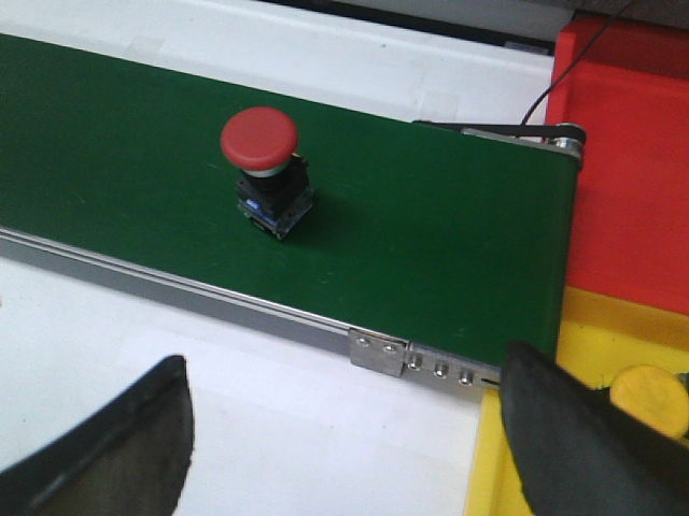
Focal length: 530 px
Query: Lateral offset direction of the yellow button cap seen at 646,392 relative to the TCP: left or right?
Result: Easy: right.
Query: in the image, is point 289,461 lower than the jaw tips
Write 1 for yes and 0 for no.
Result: 1.
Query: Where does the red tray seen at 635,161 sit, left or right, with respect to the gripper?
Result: I'm going with right.
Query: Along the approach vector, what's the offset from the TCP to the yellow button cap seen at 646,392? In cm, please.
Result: About 12.7 cm, forward only.
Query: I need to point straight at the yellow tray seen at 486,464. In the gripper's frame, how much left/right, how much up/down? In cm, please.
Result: It's 7.7 cm right and 14.8 cm down.
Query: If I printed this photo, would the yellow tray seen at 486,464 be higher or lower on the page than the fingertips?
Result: In the photo, the yellow tray seen at 486,464 appears lower than the fingertips.
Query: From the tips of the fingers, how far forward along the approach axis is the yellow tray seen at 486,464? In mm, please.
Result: Something like 139 mm.
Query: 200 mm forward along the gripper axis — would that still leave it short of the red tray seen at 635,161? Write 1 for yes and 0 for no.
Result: 1
